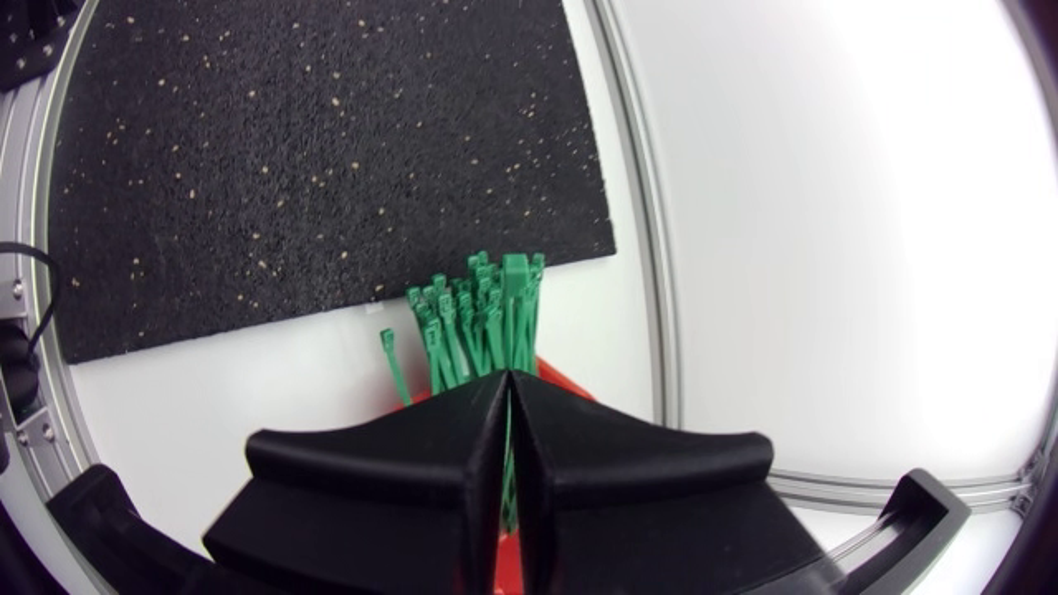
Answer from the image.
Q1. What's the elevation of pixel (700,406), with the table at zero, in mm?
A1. 65 mm.

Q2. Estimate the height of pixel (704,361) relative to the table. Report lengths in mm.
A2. 73 mm.

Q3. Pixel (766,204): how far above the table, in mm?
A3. 192 mm.

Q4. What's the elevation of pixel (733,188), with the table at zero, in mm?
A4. 146 mm.

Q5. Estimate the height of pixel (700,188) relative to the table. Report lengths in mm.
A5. 93 mm.

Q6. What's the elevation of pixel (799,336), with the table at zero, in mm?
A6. 229 mm.

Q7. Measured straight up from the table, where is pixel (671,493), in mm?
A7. 279 mm.

